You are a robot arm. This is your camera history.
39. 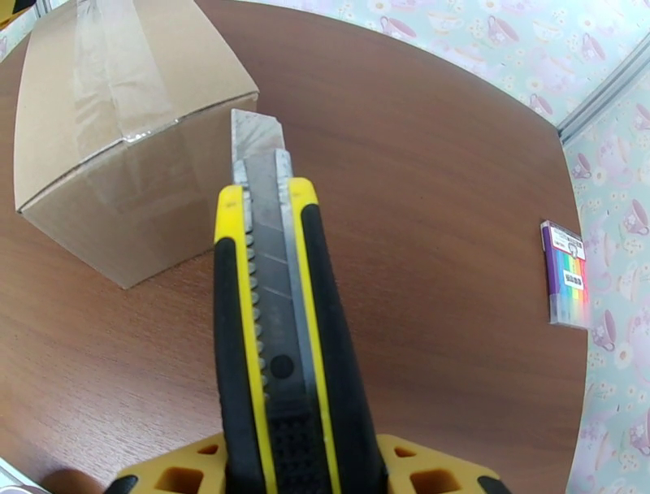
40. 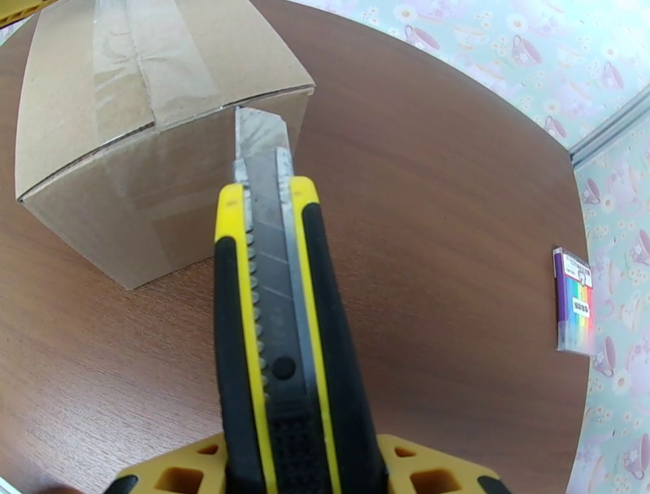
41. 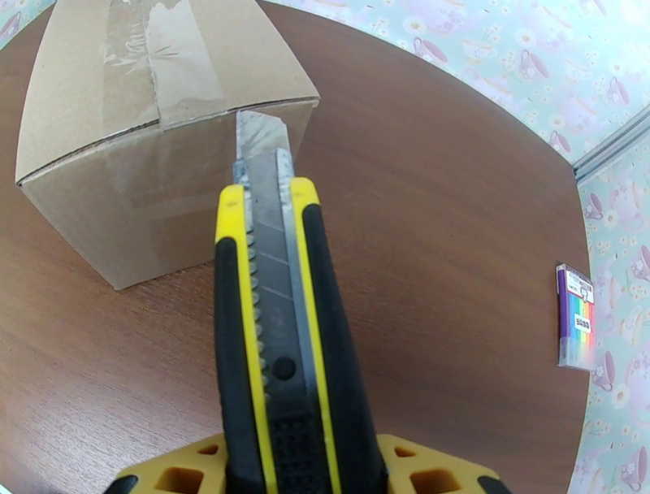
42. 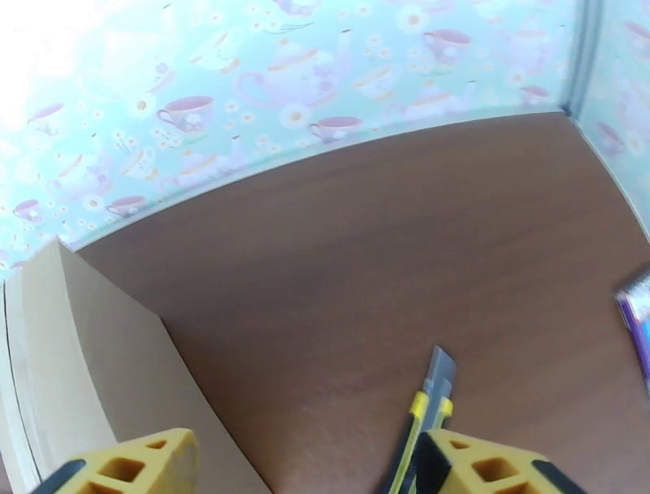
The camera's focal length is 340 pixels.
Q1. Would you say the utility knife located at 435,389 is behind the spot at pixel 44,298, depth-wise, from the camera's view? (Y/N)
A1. Y

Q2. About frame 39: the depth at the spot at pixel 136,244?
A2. around 8.0 inches

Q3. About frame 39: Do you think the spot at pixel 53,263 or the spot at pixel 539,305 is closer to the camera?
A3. the spot at pixel 53,263

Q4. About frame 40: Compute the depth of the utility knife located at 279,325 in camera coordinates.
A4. around 3.0 inches

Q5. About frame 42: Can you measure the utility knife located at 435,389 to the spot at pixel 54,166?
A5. around 20.7 inches

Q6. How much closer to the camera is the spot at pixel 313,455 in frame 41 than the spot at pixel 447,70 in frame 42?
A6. 11.1 inches

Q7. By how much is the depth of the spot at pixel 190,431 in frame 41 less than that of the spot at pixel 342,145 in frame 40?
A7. 4.2 inches

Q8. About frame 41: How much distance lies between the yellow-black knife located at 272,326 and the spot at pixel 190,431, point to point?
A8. around 7.6 inches

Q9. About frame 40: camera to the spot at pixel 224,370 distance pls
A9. around 2.8 inches

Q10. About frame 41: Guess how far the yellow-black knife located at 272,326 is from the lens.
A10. around 3.0 inches

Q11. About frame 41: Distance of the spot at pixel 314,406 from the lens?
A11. around 2.7 inches

